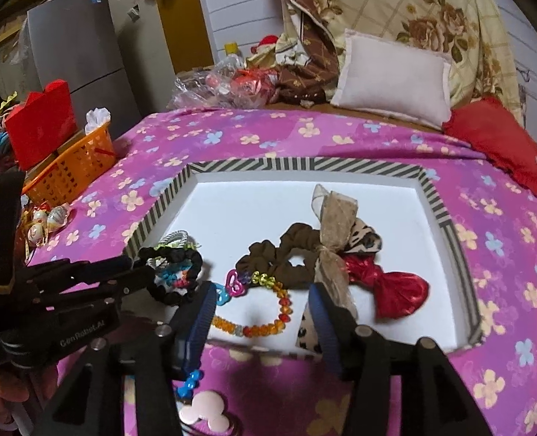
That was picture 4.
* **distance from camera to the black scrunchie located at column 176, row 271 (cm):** 20.4
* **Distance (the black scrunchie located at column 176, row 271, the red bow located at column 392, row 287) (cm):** 19.2
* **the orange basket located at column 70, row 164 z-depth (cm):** 38.0
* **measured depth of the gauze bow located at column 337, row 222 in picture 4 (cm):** 17.0
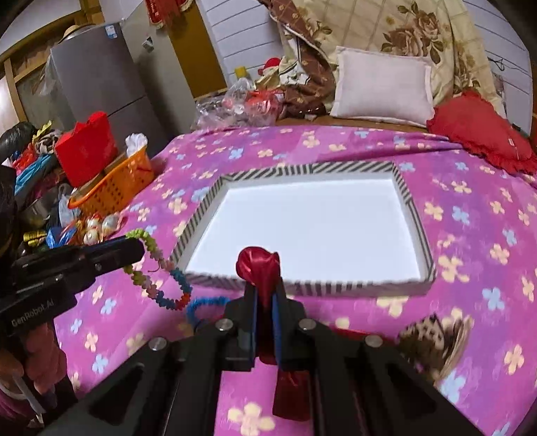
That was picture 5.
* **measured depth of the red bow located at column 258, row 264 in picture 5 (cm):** 10.7
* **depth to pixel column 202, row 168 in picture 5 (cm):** 56.7
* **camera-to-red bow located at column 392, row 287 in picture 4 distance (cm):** 14.7
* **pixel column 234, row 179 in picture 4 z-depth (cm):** 31.6
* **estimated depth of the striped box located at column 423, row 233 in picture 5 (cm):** 20.0
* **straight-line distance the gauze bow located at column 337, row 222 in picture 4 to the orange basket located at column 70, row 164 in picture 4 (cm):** 58.5
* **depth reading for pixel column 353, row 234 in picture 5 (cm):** 27.0
